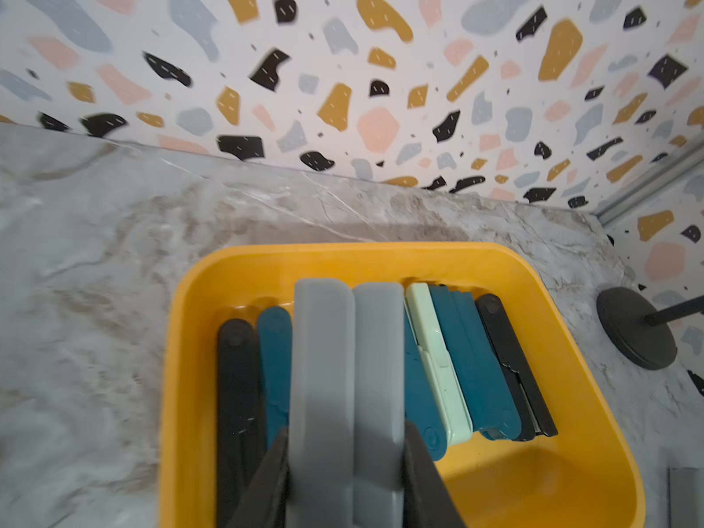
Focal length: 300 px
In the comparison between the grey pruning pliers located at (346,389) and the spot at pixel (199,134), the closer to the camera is the grey pruning pliers located at (346,389).
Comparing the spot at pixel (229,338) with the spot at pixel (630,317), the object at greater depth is the spot at pixel (630,317).
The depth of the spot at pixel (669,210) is five hundred thirty-four millimetres.
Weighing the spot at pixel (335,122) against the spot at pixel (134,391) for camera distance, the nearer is the spot at pixel (134,391).
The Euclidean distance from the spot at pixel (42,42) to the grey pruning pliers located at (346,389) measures four hundred one millimetres.
